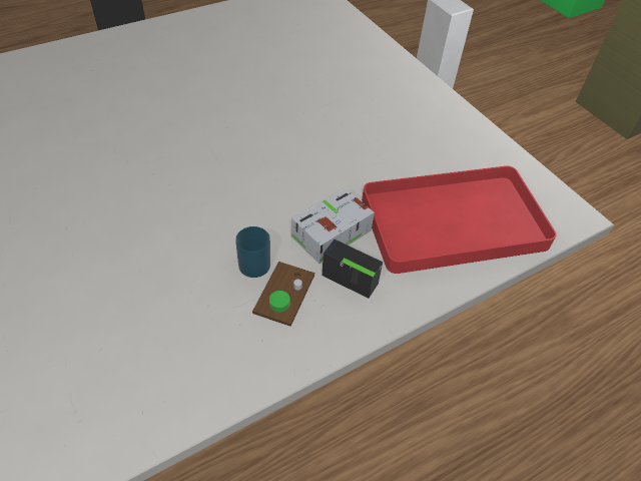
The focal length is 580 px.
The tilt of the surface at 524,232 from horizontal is 0 degrees.
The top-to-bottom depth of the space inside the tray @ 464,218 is 0.030 m.
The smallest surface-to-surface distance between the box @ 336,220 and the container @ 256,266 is 0.061 m.
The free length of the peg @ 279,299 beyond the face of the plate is 0.013 m.
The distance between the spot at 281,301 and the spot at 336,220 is 0.176 m.
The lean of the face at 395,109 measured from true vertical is 90 degrees.
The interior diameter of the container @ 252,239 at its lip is 0.052 m.
